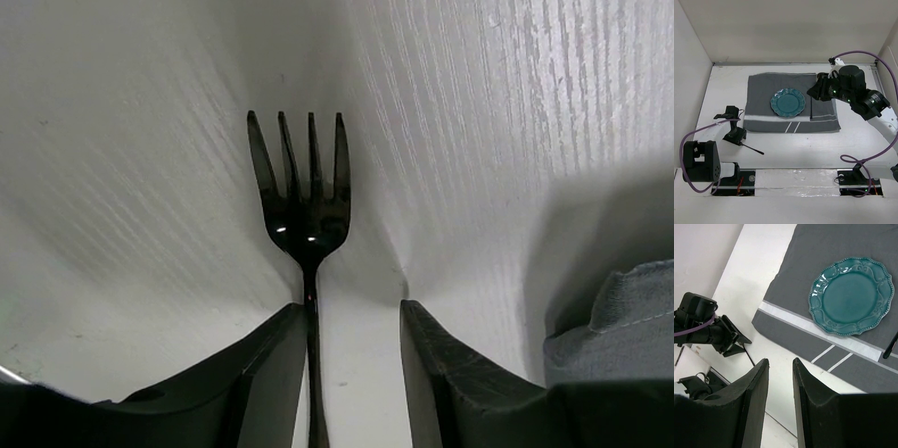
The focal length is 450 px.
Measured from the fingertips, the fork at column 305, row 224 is 3.9 cm away.
